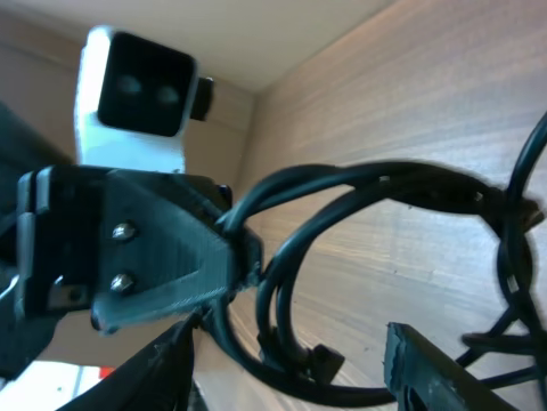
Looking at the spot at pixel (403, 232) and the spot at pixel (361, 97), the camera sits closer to the spot at pixel (403, 232).
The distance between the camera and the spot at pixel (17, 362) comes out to 259 mm.
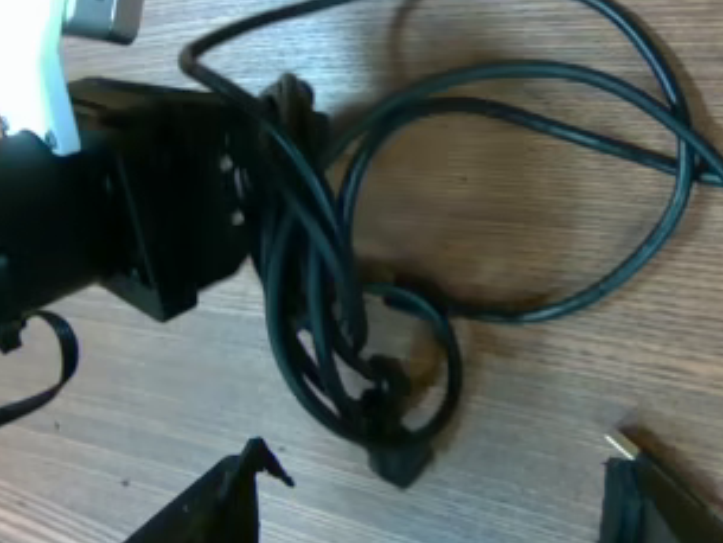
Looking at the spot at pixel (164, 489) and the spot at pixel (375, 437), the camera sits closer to the spot at pixel (375, 437).
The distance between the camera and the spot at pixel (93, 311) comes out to 417 mm.
